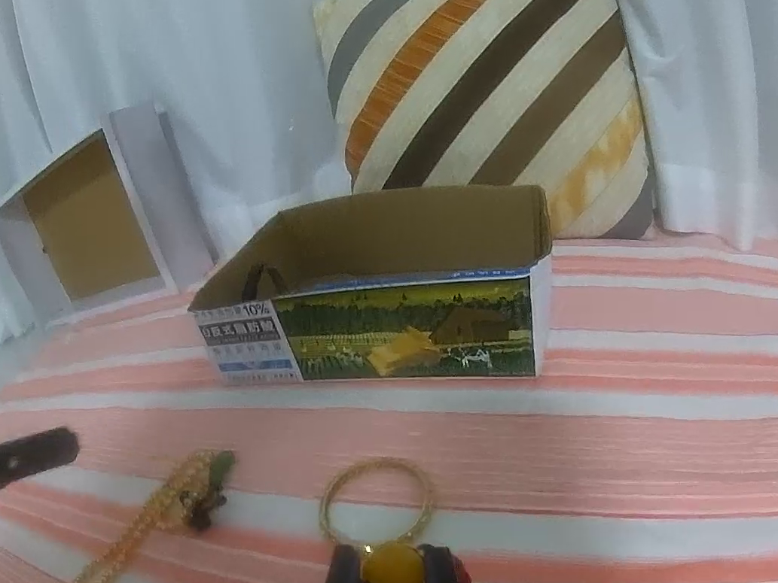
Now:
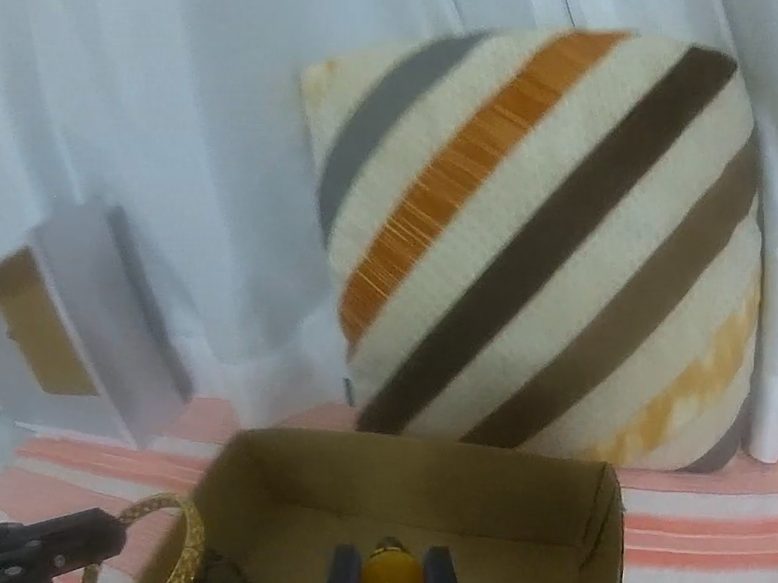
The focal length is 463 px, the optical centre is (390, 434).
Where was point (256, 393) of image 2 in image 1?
hidden
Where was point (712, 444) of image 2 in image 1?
[625, 210]
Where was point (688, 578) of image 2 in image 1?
[623, 278]
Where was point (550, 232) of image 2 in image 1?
[482, 76]
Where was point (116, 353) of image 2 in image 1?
[163, 213]
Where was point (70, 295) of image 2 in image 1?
[132, 164]
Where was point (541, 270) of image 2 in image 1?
[478, 97]
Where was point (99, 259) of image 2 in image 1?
[153, 144]
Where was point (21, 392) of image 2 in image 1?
[52, 300]
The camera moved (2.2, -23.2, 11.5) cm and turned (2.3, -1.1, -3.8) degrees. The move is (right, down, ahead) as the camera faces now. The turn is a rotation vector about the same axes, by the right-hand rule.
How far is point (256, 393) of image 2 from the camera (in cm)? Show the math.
Same point in image 1: hidden, so can't triangulate
Estimated depth ~ 48.7 cm
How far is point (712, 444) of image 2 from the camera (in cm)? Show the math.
Same point in image 1: (625, 210)
Lens distortion: too large to triangulate
Estimated depth ~ 32.9 cm
